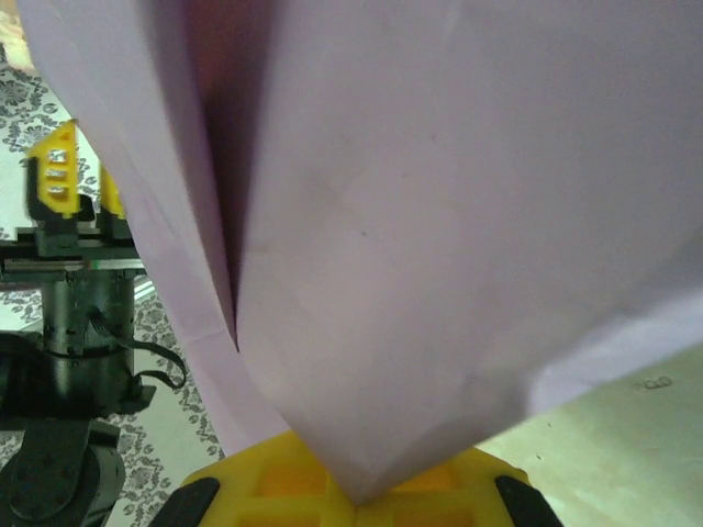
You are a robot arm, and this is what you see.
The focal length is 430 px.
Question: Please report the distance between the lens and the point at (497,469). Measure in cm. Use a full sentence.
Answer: The point at (497,469) lies at roughly 6.5 centimetres from the camera.

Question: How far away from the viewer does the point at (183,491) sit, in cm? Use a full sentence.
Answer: The depth of the point at (183,491) is 6.0 centimetres.

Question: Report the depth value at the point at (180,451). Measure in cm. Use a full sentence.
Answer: Looking through the camera, the point at (180,451) is about 66.8 centimetres away.

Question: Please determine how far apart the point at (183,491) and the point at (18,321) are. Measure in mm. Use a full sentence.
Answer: Going straight from the point at (183,491) to the point at (18,321) covers 832 millimetres.

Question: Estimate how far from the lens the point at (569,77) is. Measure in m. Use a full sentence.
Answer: Relative to the camera, the point at (569,77) sits at a depth of 0.054 metres.

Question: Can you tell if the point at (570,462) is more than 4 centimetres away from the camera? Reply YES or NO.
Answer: YES

